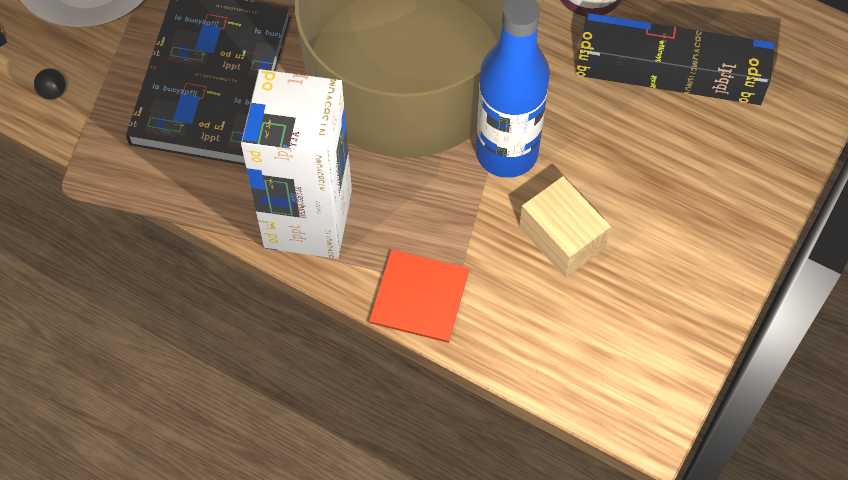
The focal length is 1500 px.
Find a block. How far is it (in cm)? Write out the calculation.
Pixel: (564, 226)
Edge pixels: (536, 195), (592, 257)
Size in pixels = sqrt((592 - 536)**2 + (257 - 195)**2) = 84 px
Actual size ~ 7.7 cm
Distance from the camera = focal length * actual size / size in pixels = 1500 * 7.7 / 84 = 137.5 cm
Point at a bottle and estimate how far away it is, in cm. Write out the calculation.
Pixel: (512, 94)
Edge pixels: (479, 86), (547, 90)
Size in pixels = sqrt((547 - 479)**2 + (90 - 86)**2) = 68 px
Actual size ~ 5.9 cm
Distance from the camera = focal length * actual size / size in pixels = 1500 * 5.9 / 68 = 130.1 cm
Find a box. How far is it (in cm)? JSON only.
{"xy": [298, 162], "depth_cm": 121.1}
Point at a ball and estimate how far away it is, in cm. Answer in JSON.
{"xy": [49, 84], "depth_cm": 142.0}
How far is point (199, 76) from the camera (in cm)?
143.1
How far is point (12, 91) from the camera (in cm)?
144.8
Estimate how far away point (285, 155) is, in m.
1.204
